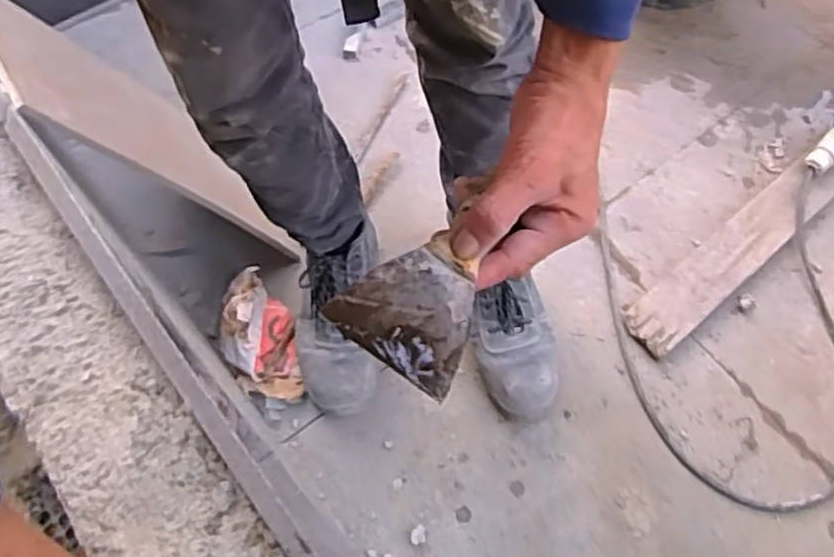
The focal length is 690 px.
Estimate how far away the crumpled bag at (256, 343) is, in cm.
91.5
